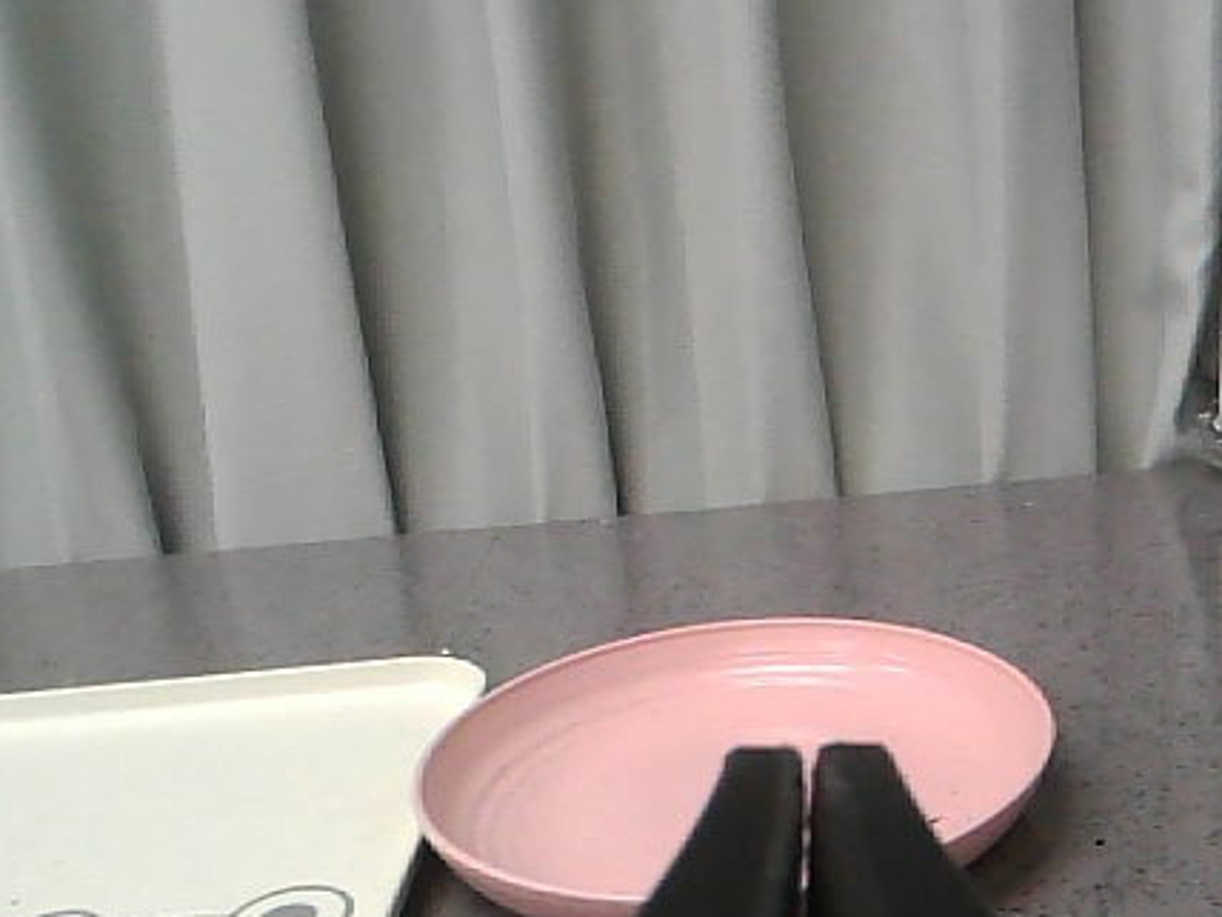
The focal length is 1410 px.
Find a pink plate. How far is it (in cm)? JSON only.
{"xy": [566, 789], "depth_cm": 45.8}
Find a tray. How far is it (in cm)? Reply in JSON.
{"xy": [167, 867], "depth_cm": 43.6}
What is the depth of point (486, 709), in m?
0.482
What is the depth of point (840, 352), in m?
0.819
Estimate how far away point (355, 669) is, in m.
0.560
